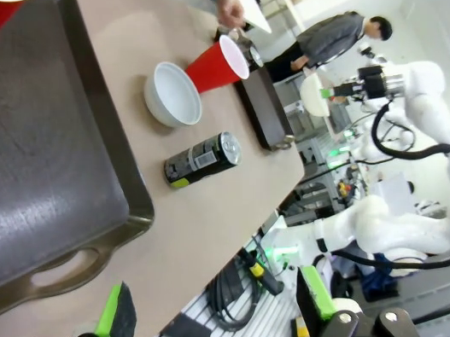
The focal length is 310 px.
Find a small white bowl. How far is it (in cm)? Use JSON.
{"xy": [178, 87], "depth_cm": 54.4}
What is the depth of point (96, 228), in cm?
36.1
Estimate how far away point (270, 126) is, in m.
0.90
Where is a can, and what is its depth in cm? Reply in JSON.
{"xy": [217, 153], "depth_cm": 41.2}
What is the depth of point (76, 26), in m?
0.39
